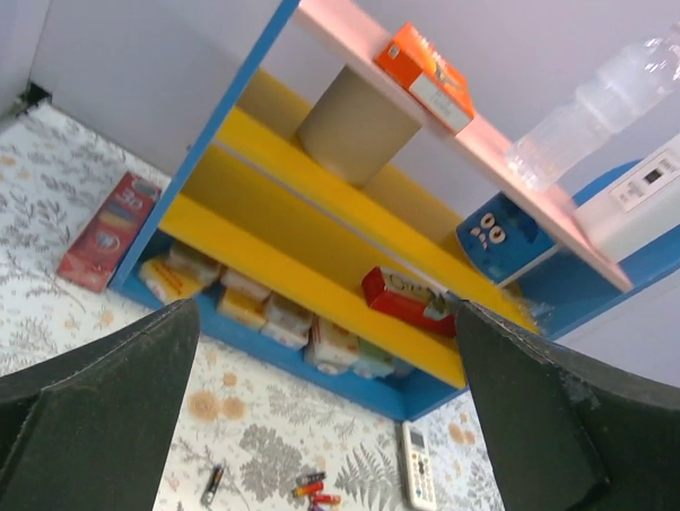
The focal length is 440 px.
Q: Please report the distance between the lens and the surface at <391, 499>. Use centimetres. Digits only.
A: 62.6
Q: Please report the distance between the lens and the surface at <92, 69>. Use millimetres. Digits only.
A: 670
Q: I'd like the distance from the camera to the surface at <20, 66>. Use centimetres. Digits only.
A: 63.5
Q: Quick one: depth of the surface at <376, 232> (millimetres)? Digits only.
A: 490
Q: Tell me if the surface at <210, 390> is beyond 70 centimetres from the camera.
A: no
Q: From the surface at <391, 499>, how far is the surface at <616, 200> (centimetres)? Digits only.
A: 49.1
